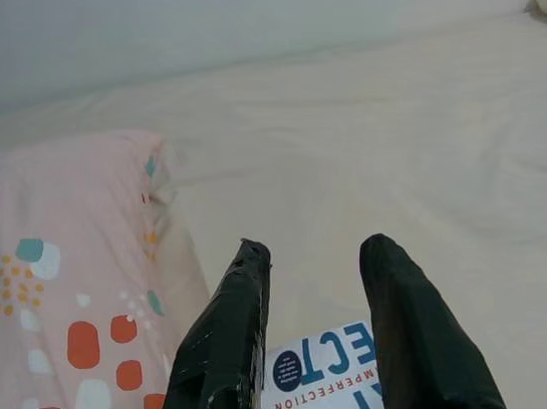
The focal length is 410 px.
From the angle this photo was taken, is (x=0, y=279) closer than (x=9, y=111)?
Yes

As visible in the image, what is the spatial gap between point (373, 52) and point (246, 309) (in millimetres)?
874

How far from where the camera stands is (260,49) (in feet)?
2.769

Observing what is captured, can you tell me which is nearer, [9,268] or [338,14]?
[9,268]

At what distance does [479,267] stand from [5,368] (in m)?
0.460

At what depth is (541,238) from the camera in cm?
49.1

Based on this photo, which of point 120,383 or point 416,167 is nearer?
point 120,383

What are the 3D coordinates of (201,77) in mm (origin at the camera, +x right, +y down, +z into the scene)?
(-145, -252, 824)

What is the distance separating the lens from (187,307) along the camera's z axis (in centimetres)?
44.3

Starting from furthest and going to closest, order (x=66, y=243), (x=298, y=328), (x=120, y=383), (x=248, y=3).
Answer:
(x=248, y=3) > (x=298, y=328) > (x=66, y=243) > (x=120, y=383)

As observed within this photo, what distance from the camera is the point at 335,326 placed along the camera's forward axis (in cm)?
41.7

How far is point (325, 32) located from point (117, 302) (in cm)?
71.8

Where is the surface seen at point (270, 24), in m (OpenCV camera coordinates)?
(-0.006, -0.357, 0.822)

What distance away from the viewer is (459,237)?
0.499 metres

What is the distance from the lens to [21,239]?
33.9cm

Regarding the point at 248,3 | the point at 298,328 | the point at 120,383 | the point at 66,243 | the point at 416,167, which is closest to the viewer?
the point at 120,383

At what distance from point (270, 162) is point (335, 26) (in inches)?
16.17

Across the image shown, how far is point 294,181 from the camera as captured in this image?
577 mm

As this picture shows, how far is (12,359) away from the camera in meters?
0.270

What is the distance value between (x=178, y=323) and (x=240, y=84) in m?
0.518

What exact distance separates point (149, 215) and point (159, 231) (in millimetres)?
36

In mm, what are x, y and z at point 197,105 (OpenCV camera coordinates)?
(-141, -182, 762)

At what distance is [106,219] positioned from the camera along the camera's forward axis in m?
0.397
